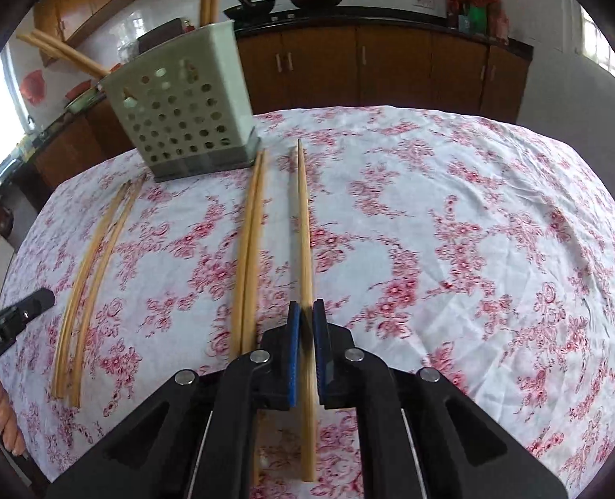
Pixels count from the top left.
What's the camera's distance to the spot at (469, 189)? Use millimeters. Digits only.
180
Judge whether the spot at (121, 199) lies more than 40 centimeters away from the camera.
no
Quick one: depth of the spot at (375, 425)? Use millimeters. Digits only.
47
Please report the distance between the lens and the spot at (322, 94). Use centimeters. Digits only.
115.9
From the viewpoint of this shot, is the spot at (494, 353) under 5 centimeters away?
no
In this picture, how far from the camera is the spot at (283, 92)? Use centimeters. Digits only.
114.7
